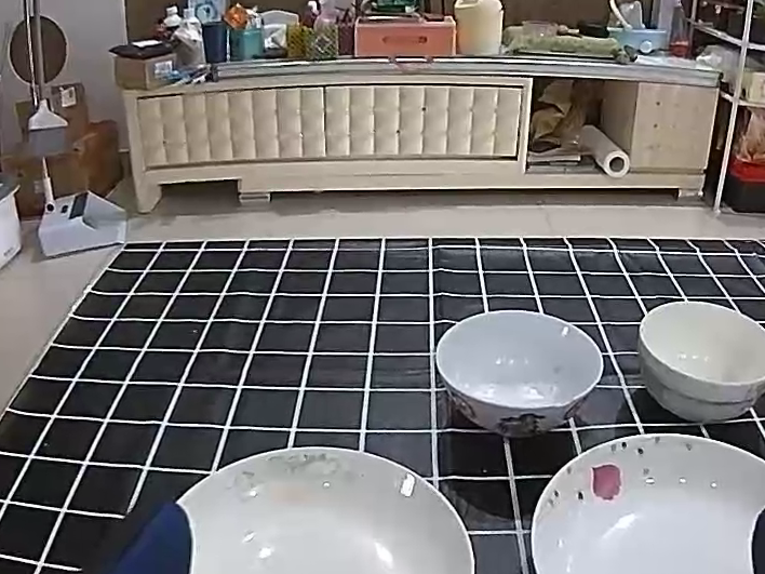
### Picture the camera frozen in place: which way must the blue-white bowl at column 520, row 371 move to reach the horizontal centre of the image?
left

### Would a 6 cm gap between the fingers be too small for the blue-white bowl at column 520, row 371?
yep

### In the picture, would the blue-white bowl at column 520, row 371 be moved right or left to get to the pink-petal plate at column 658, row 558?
right

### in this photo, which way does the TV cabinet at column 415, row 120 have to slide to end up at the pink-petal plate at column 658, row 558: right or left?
right

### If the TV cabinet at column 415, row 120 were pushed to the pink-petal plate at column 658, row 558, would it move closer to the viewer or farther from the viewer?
closer

